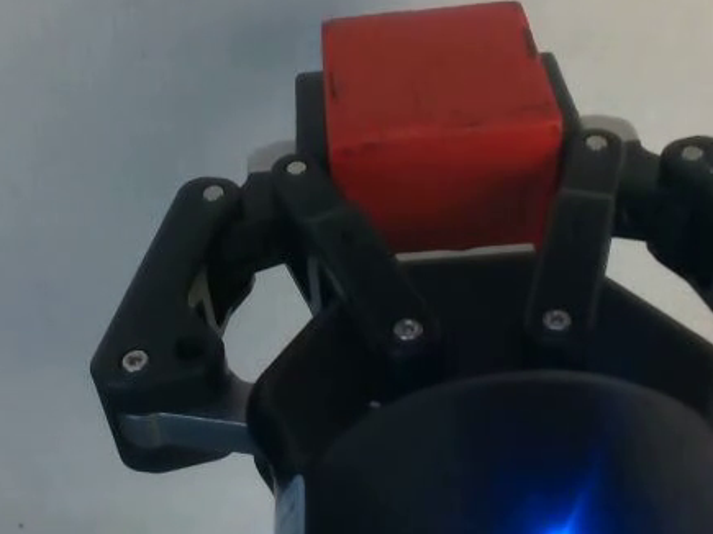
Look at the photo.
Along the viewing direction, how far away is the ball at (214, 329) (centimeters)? Ball not visible.
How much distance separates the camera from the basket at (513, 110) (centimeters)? Basket not visible.
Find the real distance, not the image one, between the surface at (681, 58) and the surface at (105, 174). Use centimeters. 22.0 cm.
